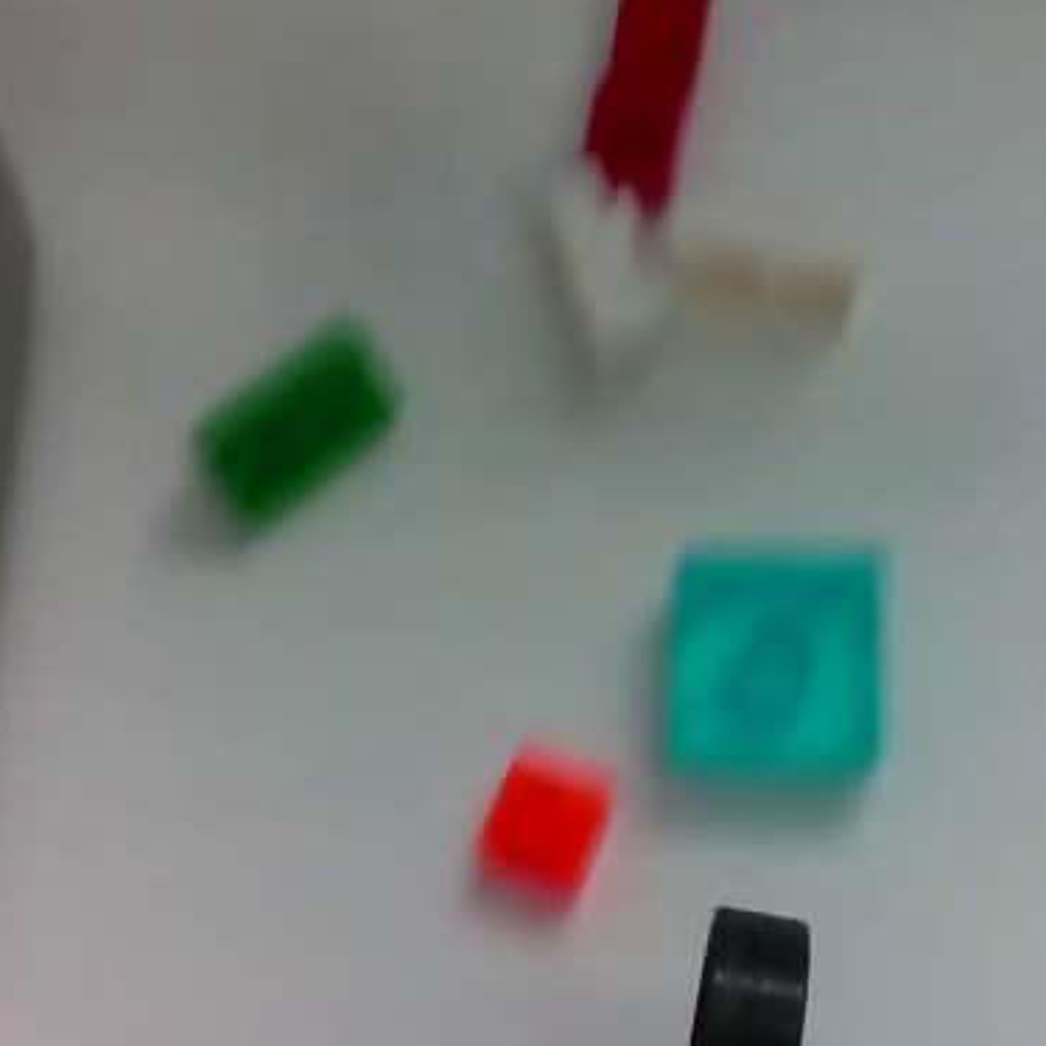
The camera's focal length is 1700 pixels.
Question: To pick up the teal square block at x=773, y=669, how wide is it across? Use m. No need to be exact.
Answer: That'd be about 0.03 meters.

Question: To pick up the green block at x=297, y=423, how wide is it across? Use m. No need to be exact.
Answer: That'd be about 0.02 meters.

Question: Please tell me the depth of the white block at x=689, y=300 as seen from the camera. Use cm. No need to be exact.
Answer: It's about 29 centimeters away.

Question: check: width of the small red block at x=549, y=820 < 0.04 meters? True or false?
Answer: True.

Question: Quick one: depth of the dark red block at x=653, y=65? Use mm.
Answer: Looks like 314 millimeters.

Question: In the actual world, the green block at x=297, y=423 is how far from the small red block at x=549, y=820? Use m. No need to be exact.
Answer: The distance is about 0.08 meters.

